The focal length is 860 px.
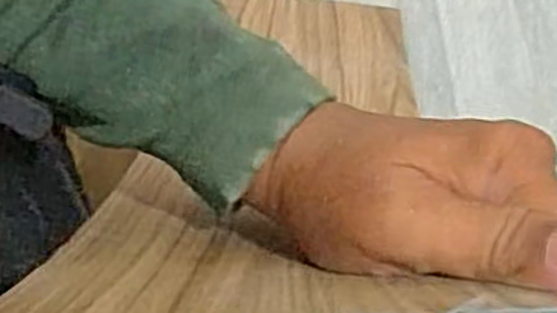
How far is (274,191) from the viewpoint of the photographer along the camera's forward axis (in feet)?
0.895

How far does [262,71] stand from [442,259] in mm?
91

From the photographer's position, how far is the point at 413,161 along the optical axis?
24.3 centimetres

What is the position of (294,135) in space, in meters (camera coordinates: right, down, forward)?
(0.005, -0.007, 0.273)

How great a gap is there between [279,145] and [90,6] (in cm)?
7.5

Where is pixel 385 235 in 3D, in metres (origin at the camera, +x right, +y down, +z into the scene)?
(0.030, 0.022, 0.237)

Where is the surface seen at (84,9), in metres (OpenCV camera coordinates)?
(-0.061, -0.046, 0.284)

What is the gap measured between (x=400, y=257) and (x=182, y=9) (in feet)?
0.380

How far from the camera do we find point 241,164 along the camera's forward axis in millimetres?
277

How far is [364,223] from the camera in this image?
241mm

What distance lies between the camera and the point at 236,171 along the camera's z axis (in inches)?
10.97

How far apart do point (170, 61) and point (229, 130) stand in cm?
3.0

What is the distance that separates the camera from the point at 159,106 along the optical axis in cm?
28.4

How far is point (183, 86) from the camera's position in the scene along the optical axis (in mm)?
281

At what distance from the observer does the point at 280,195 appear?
10.67 inches

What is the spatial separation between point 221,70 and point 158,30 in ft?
0.080

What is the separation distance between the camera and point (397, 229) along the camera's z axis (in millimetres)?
236
